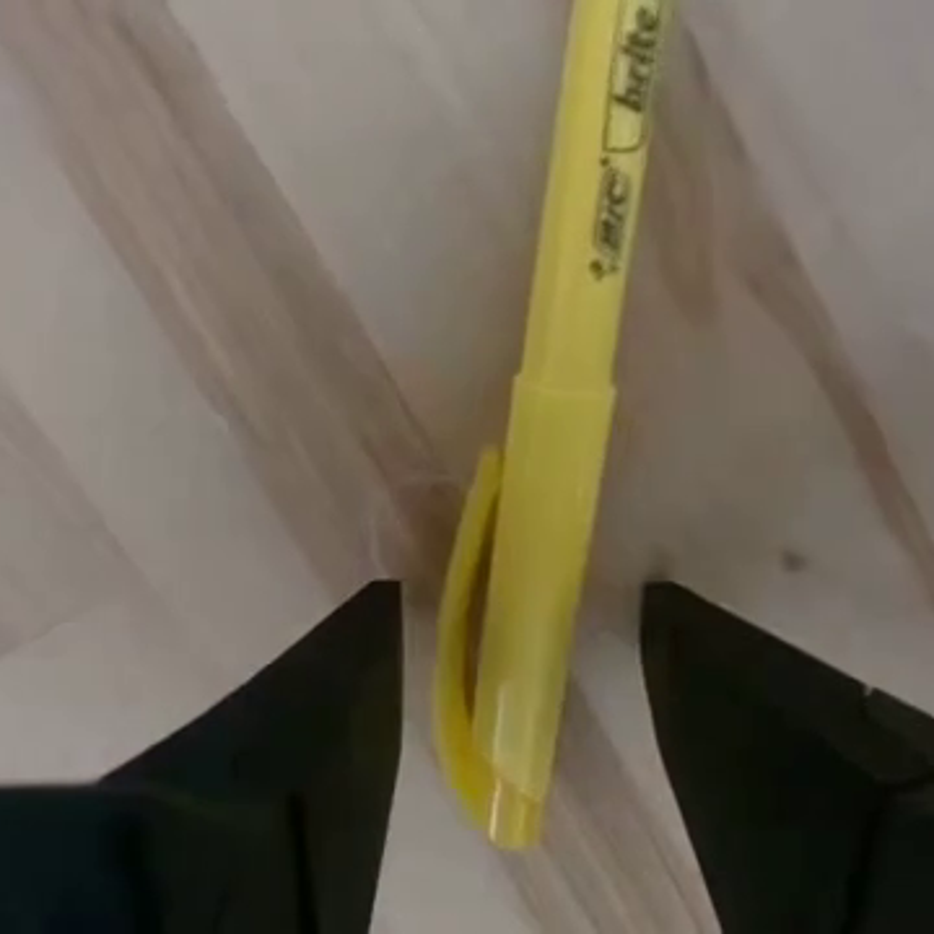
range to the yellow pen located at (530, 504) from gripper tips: 2.0 cm
